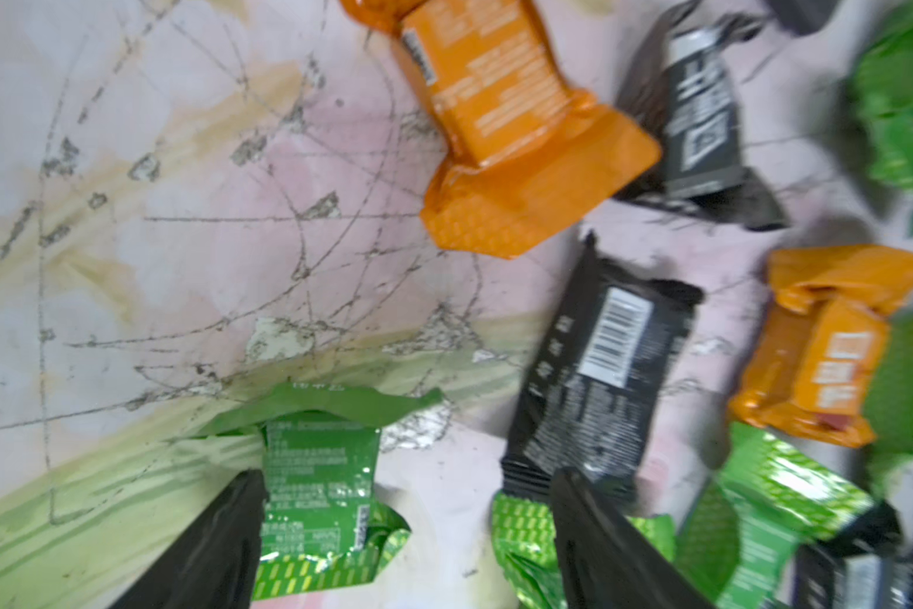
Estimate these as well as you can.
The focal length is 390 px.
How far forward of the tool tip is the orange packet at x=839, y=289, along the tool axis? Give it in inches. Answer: approximately 2.3 inches
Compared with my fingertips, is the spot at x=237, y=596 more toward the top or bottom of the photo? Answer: bottom
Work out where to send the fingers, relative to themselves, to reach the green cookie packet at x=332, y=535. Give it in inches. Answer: 0.9 inches to the left / 1.1 inches down / 0.3 inches forward
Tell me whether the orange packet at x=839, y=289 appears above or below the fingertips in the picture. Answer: above
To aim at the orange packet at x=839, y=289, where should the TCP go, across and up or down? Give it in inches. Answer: 5.9 inches to the right / 0.8 inches up
